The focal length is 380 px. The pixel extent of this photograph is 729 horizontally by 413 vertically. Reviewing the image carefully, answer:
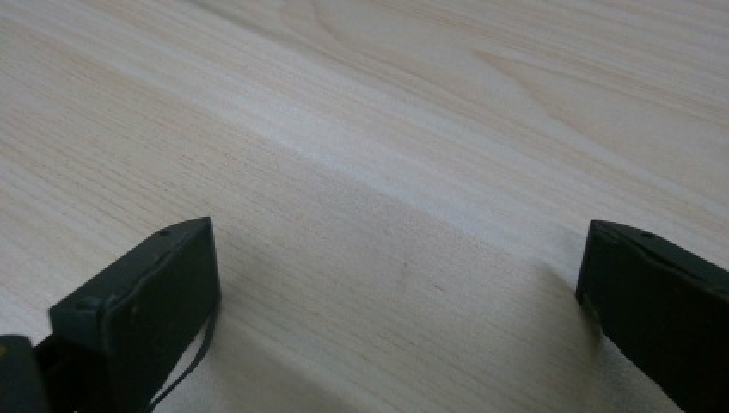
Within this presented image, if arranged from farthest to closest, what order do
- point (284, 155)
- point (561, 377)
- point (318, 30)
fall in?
point (318, 30) > point (284, 155) > point (561, 377)

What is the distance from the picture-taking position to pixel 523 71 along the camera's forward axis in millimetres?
135

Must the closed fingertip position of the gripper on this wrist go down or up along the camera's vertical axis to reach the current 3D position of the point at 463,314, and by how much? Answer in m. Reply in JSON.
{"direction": "down", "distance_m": 0.021}

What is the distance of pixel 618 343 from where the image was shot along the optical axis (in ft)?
0.25

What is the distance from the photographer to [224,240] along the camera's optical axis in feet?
0.35

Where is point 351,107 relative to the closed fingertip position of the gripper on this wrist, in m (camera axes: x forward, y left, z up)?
(0.015, 0.013, 0.040)

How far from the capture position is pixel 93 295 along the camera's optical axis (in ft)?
0.17

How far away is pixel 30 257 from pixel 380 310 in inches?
3.87

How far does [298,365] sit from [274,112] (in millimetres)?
80

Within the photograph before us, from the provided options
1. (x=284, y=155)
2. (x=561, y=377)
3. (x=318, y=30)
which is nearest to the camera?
(x=561, y=377)

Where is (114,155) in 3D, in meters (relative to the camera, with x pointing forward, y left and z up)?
(0.118, 0.079, 0.016)

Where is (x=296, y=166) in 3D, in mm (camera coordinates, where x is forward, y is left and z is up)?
(116, 21, 12)

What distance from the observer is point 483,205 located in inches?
4.34

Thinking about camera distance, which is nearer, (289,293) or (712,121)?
(289,293)

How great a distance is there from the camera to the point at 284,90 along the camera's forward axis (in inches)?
5.14

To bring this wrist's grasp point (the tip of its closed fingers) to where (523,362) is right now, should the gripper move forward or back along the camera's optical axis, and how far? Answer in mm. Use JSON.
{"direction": "back", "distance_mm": 22}

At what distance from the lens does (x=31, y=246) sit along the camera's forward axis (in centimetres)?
10.4

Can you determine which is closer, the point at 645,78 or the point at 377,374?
the point at 377,374

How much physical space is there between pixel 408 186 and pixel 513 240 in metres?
0.03

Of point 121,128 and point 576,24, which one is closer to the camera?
point 121,128

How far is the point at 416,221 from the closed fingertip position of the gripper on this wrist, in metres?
0.008

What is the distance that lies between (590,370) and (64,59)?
0.20 meters

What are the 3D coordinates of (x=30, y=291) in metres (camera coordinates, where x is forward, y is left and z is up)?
(0.099, 0.089, -0.023)

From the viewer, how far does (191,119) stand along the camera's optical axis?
125 mm

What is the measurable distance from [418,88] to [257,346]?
0.10 metres

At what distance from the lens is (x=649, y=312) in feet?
0.22

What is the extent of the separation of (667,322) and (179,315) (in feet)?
0.28
